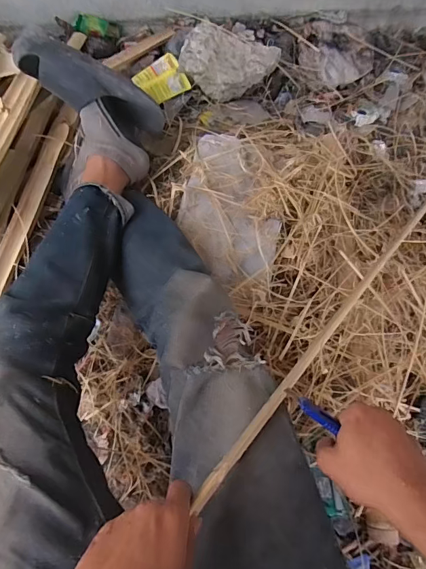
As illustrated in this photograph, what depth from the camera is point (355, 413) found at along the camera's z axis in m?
0.401

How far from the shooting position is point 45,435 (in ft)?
1.445

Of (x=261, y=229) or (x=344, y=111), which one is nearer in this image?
(x=261, y=229)

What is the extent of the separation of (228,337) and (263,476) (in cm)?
16.0

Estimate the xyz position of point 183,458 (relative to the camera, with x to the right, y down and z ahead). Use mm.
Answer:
(-34, 201, 458)

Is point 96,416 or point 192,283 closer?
point 192,283

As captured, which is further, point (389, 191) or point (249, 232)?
point (389, 191)

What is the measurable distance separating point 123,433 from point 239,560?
1.107 feet

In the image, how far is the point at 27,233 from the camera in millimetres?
776

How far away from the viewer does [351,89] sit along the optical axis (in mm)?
1034

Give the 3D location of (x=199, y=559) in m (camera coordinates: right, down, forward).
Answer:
(-0.014, 0.279, 0.404)

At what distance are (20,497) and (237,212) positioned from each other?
21.76 inches

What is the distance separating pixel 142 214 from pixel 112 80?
25.1 cm

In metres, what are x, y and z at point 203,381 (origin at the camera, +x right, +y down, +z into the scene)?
(-0.011, 0.115, 0.467)

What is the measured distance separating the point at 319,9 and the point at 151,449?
1140mm

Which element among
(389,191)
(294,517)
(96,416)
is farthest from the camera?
(389,191)

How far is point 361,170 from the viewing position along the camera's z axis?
917 millimetres

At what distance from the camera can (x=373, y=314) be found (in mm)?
677

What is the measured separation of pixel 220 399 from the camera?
0.460 metres

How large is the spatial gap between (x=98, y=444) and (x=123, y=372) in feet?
0.426

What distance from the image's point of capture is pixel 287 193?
75.2 cm

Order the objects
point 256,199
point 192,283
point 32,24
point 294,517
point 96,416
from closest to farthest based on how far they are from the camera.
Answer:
point 294,517 < point 192,283 < point 96,416 < point 256,199 < point 32,24

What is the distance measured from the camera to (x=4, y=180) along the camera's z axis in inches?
29.94
